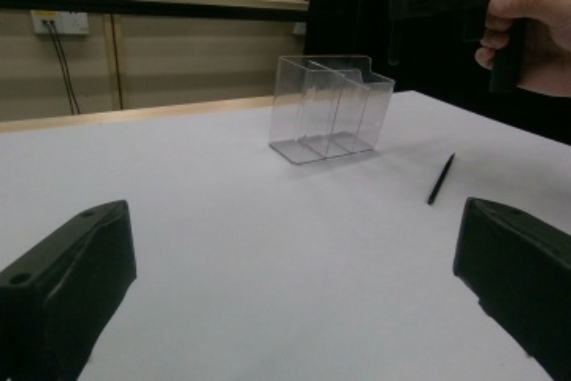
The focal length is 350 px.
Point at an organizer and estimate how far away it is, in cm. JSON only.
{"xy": [330, 94], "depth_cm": 34.2}
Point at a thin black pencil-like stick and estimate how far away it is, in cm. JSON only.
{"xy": [448, 164], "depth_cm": 40.7}
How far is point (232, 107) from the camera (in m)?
0.568
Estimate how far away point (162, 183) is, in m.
0.313
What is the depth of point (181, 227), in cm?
26.3
